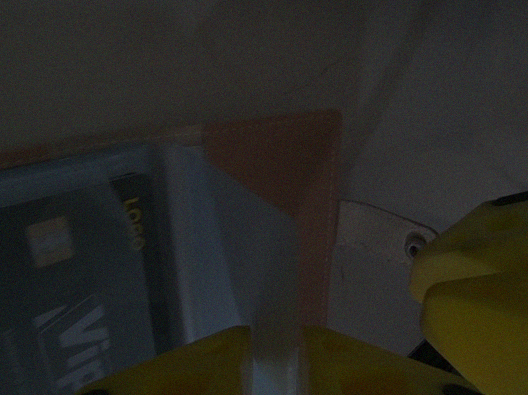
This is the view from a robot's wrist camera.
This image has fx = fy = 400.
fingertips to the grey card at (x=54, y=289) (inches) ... 2
